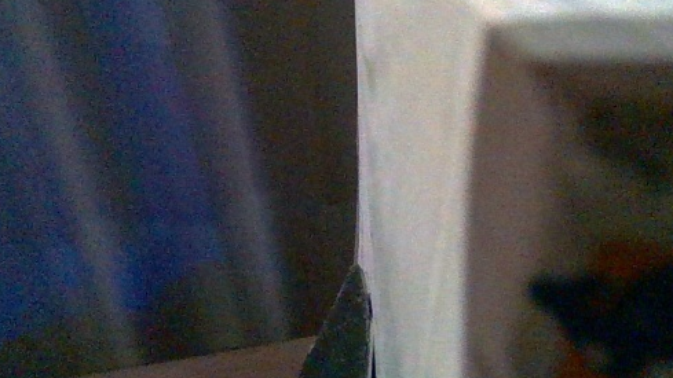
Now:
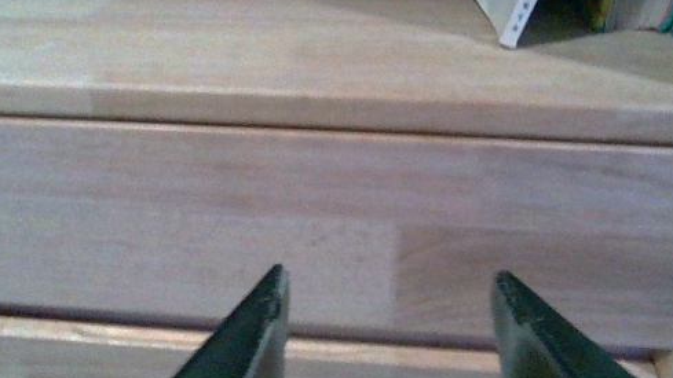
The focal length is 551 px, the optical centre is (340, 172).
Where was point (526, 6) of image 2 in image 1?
out of view
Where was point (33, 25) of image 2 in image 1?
out of view
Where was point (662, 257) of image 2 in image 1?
out of view
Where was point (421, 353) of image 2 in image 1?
out of view
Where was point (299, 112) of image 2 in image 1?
out of view
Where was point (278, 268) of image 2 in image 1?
on the gripper
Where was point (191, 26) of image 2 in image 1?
out of view
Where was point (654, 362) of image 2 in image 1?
out of view
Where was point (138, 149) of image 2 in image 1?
out of view
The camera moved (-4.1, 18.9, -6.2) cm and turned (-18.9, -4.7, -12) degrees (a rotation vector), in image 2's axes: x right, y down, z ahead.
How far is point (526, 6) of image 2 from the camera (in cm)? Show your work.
Match in image 1: out of view, so can't triangulate
Estimated depth ≈ 29.0 cm
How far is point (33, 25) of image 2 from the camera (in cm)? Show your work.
Match in image 1: out of view, so can't triangulate
Estimated depth ≈ 33.7 cm
